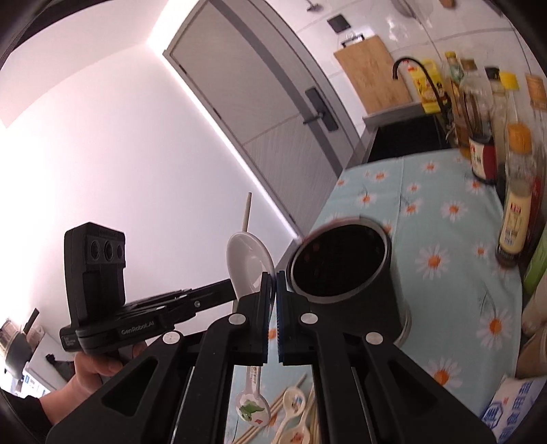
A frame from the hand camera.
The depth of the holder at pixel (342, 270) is 23.7 cm.
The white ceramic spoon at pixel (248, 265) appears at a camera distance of 13.5 cm.
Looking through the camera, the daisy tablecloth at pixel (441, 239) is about 27.0 cm away.
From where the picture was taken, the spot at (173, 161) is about 128.9 cm away.
